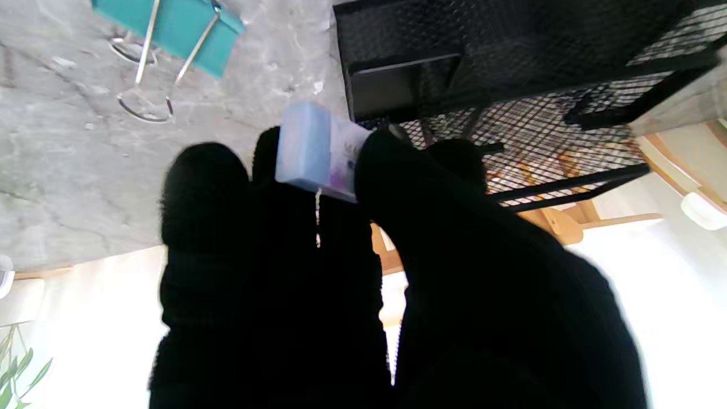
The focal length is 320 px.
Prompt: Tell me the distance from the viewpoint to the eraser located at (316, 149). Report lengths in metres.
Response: around 0.084 metres

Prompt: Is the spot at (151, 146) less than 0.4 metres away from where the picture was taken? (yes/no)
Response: yes

